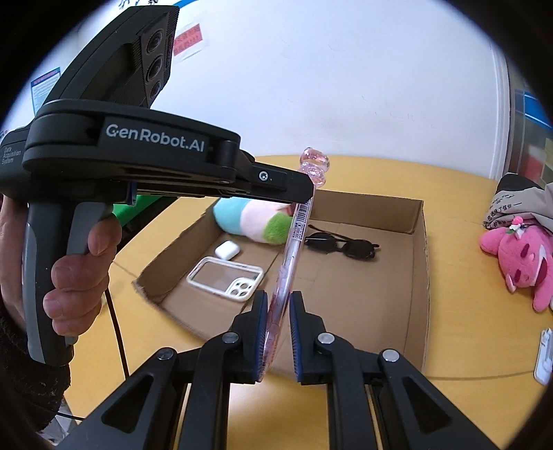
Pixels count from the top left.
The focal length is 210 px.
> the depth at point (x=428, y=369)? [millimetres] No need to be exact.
The camera is separated from point (x=428, y=369) by 194 millimeters.
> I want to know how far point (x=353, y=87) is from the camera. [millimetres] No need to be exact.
The z-distance from the camera to point (x=353, y=87) is 621 millimeters.
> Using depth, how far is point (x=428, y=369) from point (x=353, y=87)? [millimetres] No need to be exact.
Between point (x=428, y=369) and point (x=353, y=87), the distance is 867 millimeters.
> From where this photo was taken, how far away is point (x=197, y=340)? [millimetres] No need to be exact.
Relative to the camera, point (x=197, y=340) sits at a depth of 305 millimeters.
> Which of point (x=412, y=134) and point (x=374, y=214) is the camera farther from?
Of the pair point (x=412, y=134) and point (x=374, y=214), the one farther out is point (x=412, y=134).
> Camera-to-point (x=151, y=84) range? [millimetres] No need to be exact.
The z-distance from the camera to point (x=151, y=84) is 96 millimeters.
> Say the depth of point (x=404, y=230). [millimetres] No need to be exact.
The photo places point (x=404, y=230) at a depth of 395 millimeters.
